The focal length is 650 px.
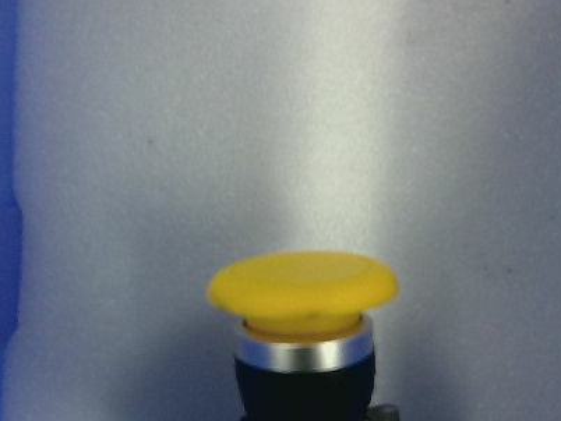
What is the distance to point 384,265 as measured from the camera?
0.539 feet

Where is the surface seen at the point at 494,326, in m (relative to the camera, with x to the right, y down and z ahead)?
(0.055, 0.030, 0.169)

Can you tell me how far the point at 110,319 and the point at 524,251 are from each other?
0.354ft

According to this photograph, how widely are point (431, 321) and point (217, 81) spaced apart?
0.272 feet

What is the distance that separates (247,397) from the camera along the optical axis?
13.0cm

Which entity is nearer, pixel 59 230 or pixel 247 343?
pixel 247 343

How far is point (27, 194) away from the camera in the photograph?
16.6 centimetres

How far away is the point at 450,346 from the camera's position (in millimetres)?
169

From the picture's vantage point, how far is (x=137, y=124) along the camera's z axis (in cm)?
16.5

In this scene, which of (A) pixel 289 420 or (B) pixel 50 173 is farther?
(B) pixel 50 173

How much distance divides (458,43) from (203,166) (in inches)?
2.81

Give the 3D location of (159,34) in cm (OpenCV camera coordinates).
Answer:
(-3.0, -4.4, 16.5)

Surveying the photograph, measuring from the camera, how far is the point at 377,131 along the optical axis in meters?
0.167

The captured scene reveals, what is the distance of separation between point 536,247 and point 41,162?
0.129m

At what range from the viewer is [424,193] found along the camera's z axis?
16.8 cm

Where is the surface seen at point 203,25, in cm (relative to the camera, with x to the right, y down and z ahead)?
(-2.0, -4.6, 16.5)

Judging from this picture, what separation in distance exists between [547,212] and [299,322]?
0.078 metres

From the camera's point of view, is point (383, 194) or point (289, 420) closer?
point (289, 420)

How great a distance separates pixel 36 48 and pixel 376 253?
101mm

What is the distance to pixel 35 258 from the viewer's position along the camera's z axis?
0.545ft

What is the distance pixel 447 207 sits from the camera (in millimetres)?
168
